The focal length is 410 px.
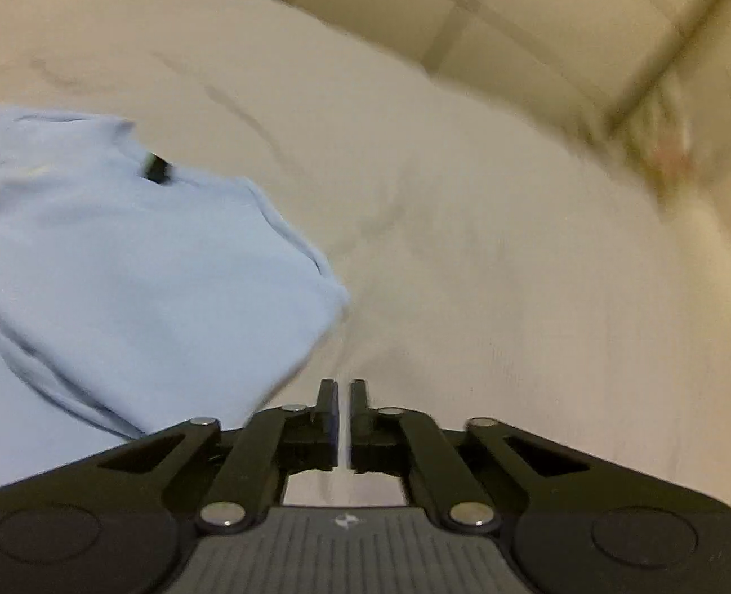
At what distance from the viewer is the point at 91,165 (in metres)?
0.312

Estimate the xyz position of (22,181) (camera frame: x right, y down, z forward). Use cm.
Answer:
(-29.8, -10.1, 26.2)

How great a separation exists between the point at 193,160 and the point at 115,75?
0.208 metres

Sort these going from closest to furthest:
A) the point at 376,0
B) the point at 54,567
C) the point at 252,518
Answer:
the point at 54,567 < the point at 252,518 < the point at 376,0

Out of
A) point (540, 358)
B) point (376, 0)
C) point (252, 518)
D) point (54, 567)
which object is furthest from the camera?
point (376, 0)

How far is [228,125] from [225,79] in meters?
0.118

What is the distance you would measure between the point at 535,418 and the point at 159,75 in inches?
23.43

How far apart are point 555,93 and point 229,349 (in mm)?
1960

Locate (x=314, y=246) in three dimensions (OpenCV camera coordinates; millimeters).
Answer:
(-45, -45, 370)

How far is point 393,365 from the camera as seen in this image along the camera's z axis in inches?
13.01

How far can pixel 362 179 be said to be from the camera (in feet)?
1.565

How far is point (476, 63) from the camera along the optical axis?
64.59 inches

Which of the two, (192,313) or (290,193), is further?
(290,193)

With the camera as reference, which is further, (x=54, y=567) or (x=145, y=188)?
(x=145, y=188)

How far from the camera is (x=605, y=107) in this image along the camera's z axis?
1.618 meters

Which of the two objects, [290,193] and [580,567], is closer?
[580,567]

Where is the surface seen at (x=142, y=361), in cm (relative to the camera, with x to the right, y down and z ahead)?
(-14.3, 4.2, 24.0)

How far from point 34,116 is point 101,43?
0.231 m

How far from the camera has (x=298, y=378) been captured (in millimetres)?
289

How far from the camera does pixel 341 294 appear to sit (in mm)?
350

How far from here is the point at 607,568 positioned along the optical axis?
0.040 m

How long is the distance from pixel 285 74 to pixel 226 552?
649 mm

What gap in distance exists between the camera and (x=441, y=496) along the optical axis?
0.201 ft
